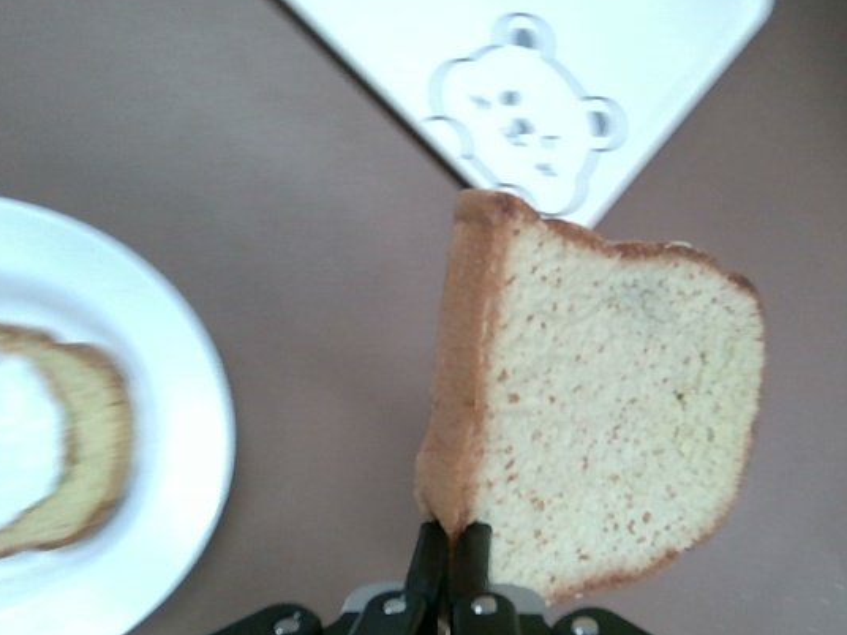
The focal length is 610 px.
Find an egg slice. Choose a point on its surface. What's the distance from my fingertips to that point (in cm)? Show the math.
Where the fingertips would meet: at (458, 561), depth ≈ 16.4 cm
Egg slice: at (26, 411), depth ≈ 28.3 cm
Forward = object depth - fingertip depth = 28.3 - 16.4 = 11.9 cm
Right of the fingertips ≈ -21.0 cm
Down from the fingertips ≈ -2.6 cm
Distance = √(forward² + right² + down²) = √(11.9² + (-21.0)² + (-2.6)²) = 24.3 cm
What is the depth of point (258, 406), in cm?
34.0
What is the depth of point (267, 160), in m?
0.338
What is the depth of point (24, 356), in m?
0.286
